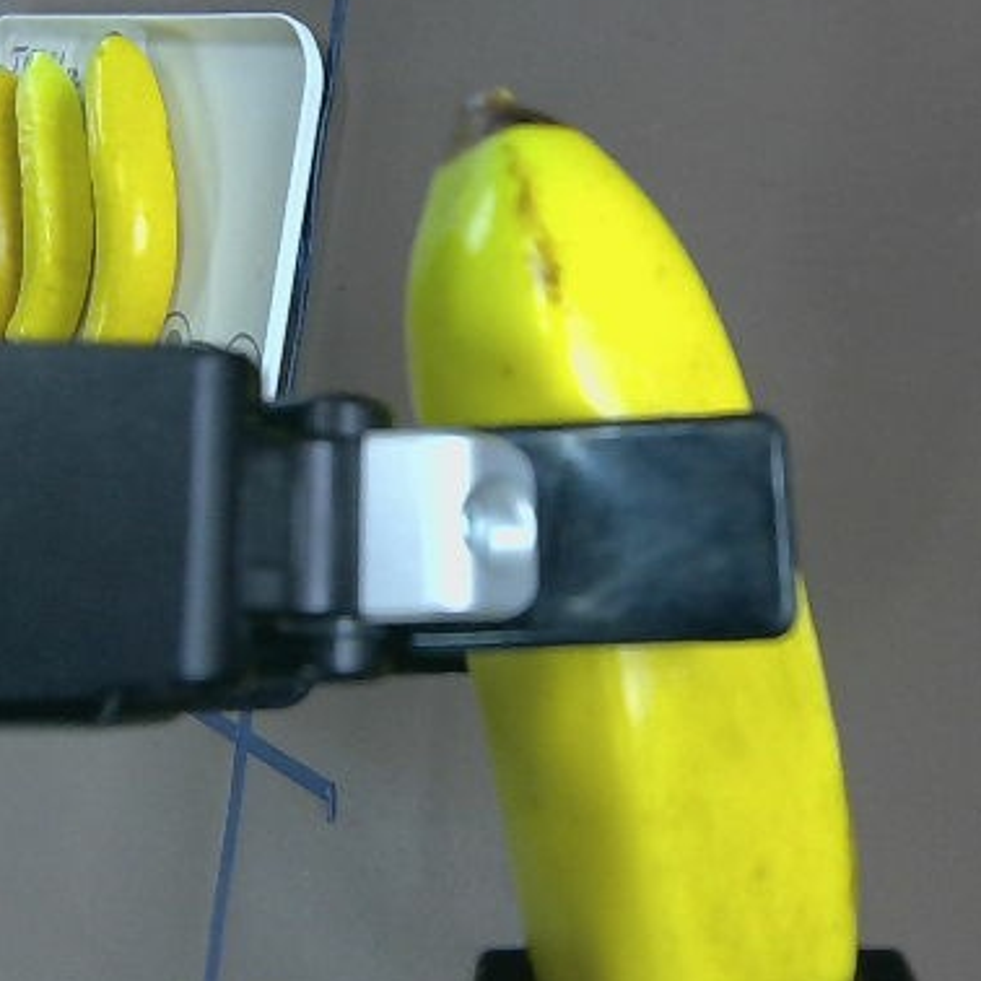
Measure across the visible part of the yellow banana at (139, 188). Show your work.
Physical span ≈ 4.5 cm
Opposite edges: (95, 187), (175, 189)
Apparent span = √((175 − 95)² + (189 − 187)²) = 80 px
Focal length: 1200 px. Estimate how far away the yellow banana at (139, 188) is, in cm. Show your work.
Distance from the camera = focal length × physical span / apparent span = 1200 × 4.5 / 80 = 67.5 cm
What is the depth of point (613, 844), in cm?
13.7
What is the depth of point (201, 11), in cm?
64.6
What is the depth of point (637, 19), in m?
0.441
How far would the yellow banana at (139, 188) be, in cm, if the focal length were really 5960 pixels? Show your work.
Distance from the camera = focal length × physical span / apparent span = 5960 × 4.5 / 80 = 335.2 cm
